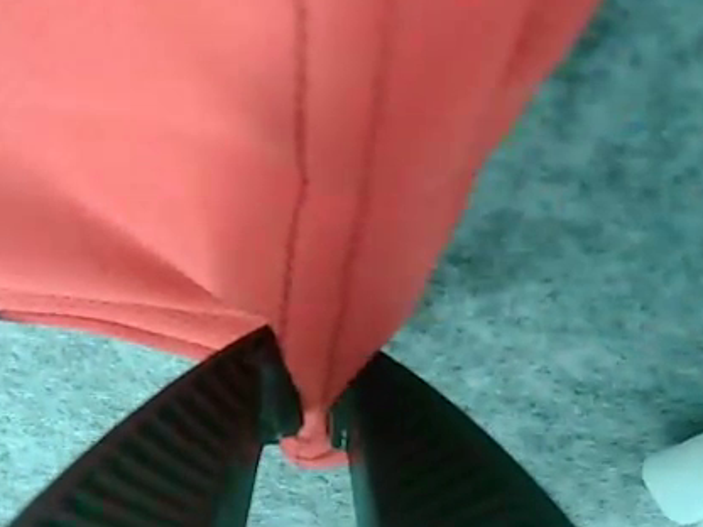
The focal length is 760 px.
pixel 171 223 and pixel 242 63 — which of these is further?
pixel 171 223

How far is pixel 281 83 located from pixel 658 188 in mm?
52

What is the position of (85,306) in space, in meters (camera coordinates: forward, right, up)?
(0.132, -0.046, -0.007)

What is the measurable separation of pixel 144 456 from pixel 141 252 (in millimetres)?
33

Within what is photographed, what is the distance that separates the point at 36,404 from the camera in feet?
0.561

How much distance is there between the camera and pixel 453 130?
91 millimetres

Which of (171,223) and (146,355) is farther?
(146,355)

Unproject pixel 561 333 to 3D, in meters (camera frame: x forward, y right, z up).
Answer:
(0.127, 0.035, -0.012)

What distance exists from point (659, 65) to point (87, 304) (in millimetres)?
97

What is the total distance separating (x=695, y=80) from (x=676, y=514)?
0.083 m

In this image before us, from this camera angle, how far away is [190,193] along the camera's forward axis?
0.345 ft

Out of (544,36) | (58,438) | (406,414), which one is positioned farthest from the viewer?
(58,438)

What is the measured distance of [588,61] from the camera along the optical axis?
8.9cm

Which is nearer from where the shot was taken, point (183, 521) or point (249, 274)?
point (183, 521)

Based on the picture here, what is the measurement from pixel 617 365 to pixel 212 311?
69 mm

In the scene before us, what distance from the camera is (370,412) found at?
0.112 metres

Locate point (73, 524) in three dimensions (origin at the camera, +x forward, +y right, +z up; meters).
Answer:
(0.086, -0.030, -0.028)

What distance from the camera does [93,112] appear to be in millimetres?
97

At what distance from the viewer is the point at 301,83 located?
87mm

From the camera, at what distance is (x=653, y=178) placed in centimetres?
10.1

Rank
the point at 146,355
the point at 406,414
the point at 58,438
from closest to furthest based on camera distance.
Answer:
the point at 406,414 → the point at 146,355 → the point at 58,438

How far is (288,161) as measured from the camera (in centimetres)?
9.7

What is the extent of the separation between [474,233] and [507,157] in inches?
0.60
